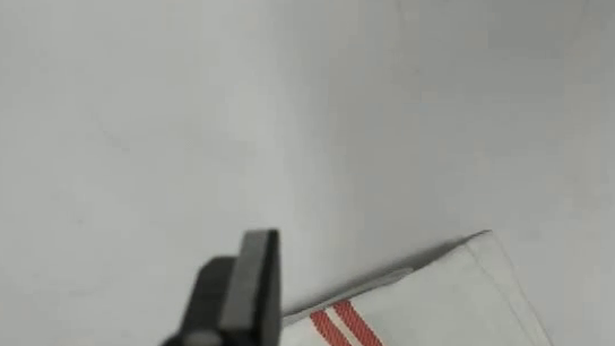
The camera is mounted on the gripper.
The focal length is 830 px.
how far away is the bench at (18,100) from the camera in this shot
=> Estimated at 419 millimetres.
How far does pixel (531,338) lie from the point of view of this shot?
=> Close to 435 millimetres.
how far apart the bench at (18,100) and pixel (250,111)
=> ~116 millimetres
How far into the scene is pixel (314,279), counting from the camera?
=> Its depth is about 440 millimetres.
From where this photo was taken, how far away is pixel (226,148)?
=> 415 millimetres from the camera.
State how much farther from the camera pixel (61,224) is than pixel (477,65).
=> 69 millimetres farther.
